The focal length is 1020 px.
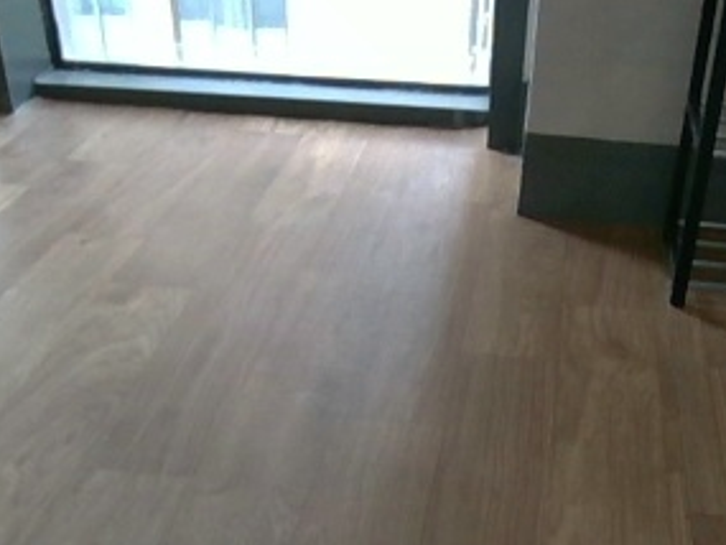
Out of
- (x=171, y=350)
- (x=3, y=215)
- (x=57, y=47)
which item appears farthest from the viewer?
(x=57, y=47)

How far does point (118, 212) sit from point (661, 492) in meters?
0.896

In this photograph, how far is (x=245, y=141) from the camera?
1.741 metres

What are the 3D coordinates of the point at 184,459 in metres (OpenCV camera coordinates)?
(-0.164, 0.175, 0.943)

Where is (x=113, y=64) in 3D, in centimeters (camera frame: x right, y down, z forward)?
(-45.8, -37.7, 197.9)

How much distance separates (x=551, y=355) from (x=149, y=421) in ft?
1.411

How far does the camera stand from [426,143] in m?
1.714

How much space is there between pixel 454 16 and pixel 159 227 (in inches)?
27.91

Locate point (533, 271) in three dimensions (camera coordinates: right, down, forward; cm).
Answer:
(21.7, 0.0, 128.4)

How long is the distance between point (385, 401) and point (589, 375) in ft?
0.725

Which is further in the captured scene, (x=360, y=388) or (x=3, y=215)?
(x=3, y=215)

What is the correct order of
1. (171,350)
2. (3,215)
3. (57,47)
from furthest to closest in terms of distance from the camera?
(57,47) → (3,215) → (171,350)

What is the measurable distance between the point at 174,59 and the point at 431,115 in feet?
1.684

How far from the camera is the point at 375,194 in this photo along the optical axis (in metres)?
1.520

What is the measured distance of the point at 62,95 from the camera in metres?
1.924

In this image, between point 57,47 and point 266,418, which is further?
point 57,47

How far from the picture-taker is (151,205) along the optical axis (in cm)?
150.4

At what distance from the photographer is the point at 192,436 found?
0.976 m

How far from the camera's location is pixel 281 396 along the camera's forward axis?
40.85 inches

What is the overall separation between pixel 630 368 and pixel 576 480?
21.3cm

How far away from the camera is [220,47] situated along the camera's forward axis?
6.361 ft

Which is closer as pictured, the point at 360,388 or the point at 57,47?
the point at 360,388

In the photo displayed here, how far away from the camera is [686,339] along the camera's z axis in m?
1.123
